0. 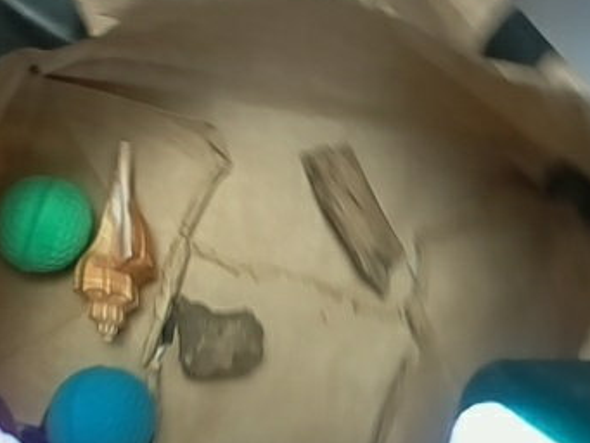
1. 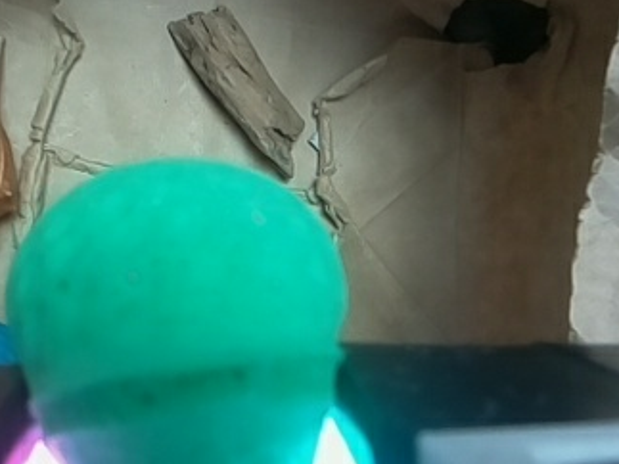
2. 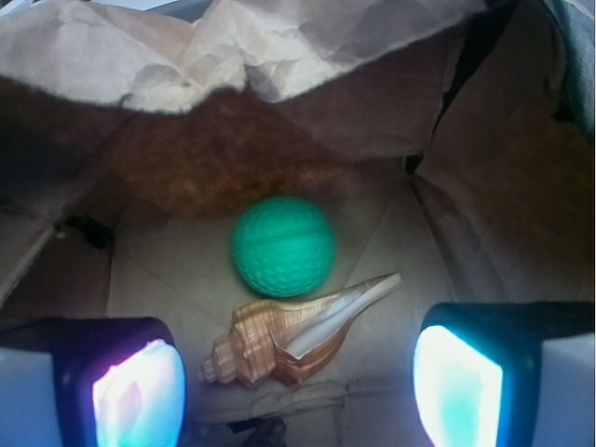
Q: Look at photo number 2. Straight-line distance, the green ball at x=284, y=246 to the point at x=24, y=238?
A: 0.079 m
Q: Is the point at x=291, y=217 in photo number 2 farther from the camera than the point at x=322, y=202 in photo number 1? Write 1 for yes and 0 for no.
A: 0
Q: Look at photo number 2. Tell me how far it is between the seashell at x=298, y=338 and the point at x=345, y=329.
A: 0.021 m
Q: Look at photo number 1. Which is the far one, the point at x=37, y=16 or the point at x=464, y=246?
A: The point at x=464, y=246
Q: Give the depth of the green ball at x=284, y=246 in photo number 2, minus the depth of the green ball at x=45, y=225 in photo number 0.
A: -0.106 m
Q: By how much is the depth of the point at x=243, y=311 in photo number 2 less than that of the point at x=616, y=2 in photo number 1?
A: 0.030 m
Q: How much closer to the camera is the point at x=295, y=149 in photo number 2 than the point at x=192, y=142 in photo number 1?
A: 0.088 m
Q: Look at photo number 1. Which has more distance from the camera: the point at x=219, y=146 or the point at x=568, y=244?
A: The point at x=219, y=146
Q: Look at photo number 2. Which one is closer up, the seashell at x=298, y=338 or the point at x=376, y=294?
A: The seashell at x=298, y=338
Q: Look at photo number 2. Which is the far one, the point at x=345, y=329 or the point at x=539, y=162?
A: The point at x=345, y=329
